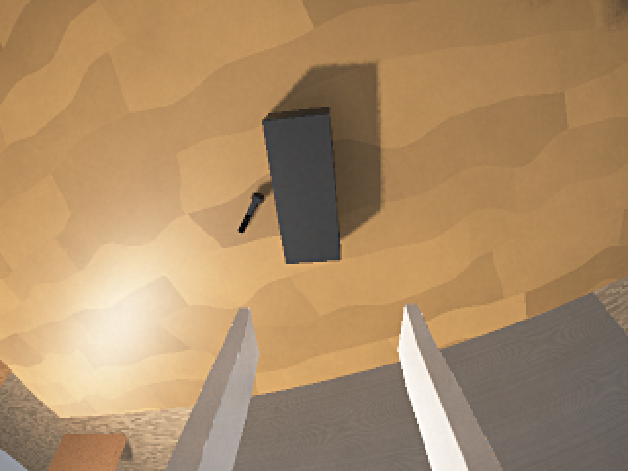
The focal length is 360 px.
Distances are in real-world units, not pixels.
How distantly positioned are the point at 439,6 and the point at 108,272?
1.046 ft

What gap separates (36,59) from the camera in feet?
0.618

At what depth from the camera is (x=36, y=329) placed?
0.323 m

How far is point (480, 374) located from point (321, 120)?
0.599 metres

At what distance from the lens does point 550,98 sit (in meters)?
0.194

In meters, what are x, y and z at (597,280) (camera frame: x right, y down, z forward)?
(0.268, 0.040, 0.263)

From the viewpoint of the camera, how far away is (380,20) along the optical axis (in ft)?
0.596

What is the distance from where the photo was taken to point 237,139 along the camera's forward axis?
221 millimetres

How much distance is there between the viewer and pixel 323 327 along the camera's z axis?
0.294 metres

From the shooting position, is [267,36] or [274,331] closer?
[267,36]

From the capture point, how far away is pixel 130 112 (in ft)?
0.694

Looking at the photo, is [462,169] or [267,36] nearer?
[267,36]

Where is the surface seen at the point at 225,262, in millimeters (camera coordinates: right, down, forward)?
(-67, 20, 266)

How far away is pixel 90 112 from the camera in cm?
21.0

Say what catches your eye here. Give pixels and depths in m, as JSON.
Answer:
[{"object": "block", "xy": [304, 184], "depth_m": 0.207}, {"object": "bolt", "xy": [251, 212], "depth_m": 0.238}]

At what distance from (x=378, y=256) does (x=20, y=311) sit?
1.303 ft

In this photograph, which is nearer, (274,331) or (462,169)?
(462,169)

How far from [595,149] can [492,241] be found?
0.113 meters
